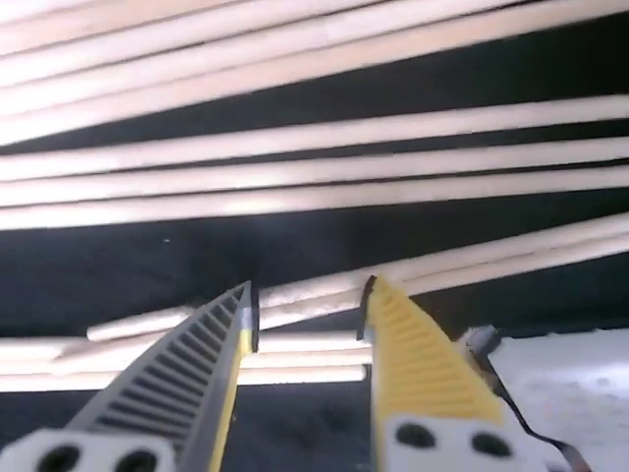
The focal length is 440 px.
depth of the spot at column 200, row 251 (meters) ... 0.141
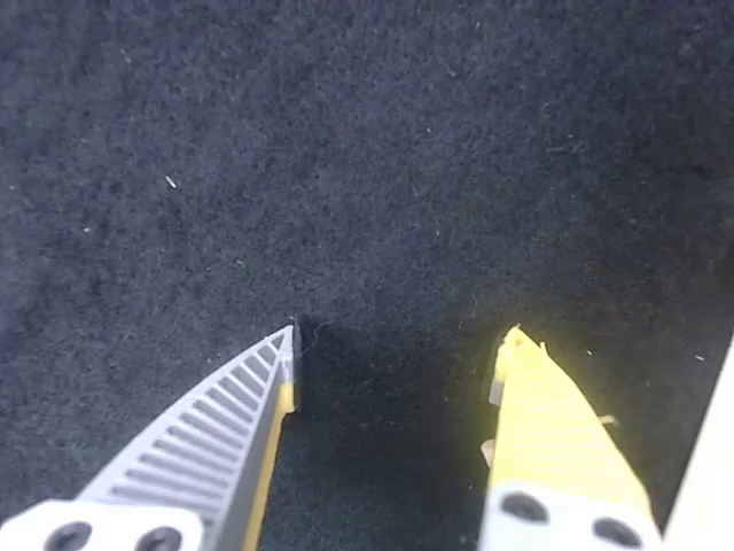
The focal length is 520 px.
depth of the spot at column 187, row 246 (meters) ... 0.124
